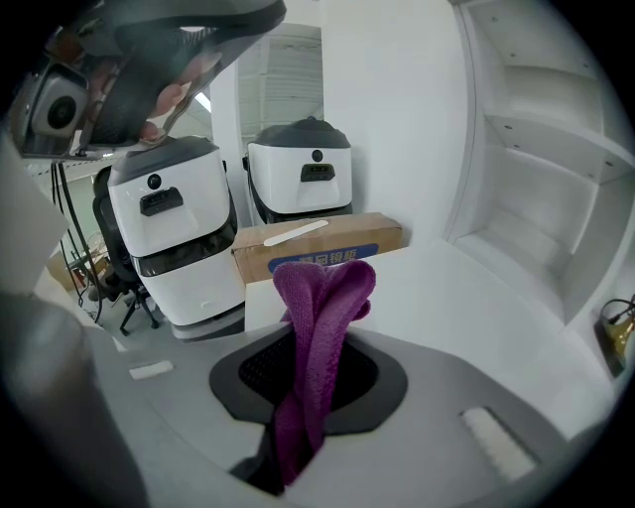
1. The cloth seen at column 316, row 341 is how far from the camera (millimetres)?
79 mm.
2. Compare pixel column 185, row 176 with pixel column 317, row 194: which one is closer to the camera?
Pixel column 185, row 176.
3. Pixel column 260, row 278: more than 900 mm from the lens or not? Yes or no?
No.
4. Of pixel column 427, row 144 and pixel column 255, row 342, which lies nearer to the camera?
Pixel column 255, row 342.
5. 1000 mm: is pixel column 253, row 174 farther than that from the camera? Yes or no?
No.
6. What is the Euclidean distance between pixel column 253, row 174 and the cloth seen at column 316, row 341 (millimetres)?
803 mm.
